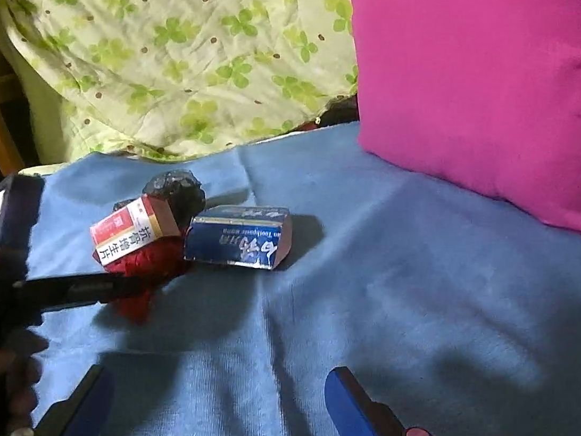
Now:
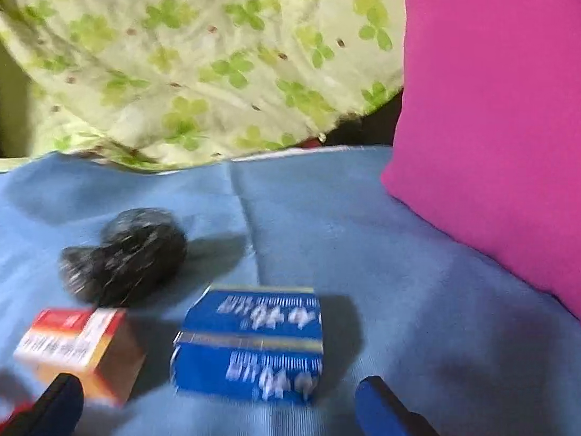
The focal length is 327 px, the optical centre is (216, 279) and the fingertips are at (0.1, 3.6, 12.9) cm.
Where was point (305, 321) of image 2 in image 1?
[275, 215]
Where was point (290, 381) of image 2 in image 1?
[259, 245]
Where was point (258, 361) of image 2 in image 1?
[240, 231]
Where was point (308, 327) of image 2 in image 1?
[277, 217]
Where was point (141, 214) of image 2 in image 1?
[169, 174]
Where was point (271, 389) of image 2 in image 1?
[246, 249]
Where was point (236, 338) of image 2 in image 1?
[227, 219]
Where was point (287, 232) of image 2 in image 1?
[280, 184]
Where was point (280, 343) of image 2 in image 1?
[255, 221]
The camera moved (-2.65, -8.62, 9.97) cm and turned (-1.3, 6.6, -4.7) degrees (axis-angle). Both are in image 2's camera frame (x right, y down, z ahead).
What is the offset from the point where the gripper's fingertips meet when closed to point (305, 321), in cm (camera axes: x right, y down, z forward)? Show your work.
Match in image 1: (275, 215)
Lens distortion: small
Corrected for the turn = (275, 215) rotated by (1.3, -6.6, 4.7) degrees = (242, 212)
Disparity in y = 212 − 321 = -109 px
Pixels from centre = 212 − 279 = -67 px
Depth = (focal length × move down − pixels from centre × move ahead) / disparity = (327 × (-8.62) − (-67) × 9.97) / (-109) = (-2818.74 − (-667.99)) / (-109) = -2150.75 / (-109) = 19.7 cm
Right of the camera ≈ 5.5 cm
Down from the camera ≈ 2.6 cm
From the fingertips = (right, down, depth) − fingertips = (5.5, 2.6, 19.7) − (0.1, 3.6, 12.9) = (5.4, -1.0, 6.8) cm
Between the fingers? no
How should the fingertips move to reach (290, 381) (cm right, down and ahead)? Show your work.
Match in image 1: (259, 245)
Lens distortion: small
Corrected for the turn = (259, 245) rotated by (1.3, -6.6, 4.7) degrees = (224, 240)
Disparity in y = 240 − 381 = -141 px
Pixels from centre = 240 − 279 = -39 px
Depth = (focal length × move down − pixels from centre × move ahead) / disparity = (327 × (-8.62) − (-39) × 9.97) / (-141) = (-2818.74 − (-388.83)) / (-141) = -2429.91 / (-141) = 17.2 cm
Right of the camera ≈ 4.1 cm
Down from the camera ≈ 5.7 cm
From the fingertips = (right, down, depth) − fingertips = (4.1, 5.7, 17.2) − (0.1, 3.6, 12.9) = (4.0, 2.1, 4.3) cm
Between the fingers? no
